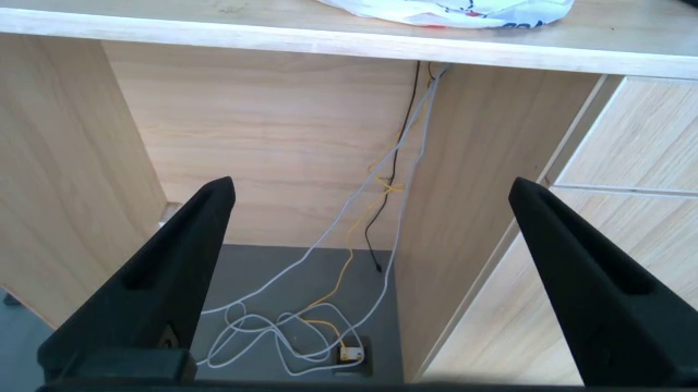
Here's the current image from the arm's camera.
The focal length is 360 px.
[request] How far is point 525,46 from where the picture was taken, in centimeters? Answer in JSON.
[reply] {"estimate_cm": 28}
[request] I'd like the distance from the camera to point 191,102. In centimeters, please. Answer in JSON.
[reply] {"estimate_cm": 90}
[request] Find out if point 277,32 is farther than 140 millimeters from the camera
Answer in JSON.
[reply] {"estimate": true}
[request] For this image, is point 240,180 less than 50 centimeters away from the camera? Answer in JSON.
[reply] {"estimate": false}
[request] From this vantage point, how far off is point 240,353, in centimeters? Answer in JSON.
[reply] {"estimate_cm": 106}
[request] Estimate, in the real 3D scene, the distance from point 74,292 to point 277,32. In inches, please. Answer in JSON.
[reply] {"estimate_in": 30}
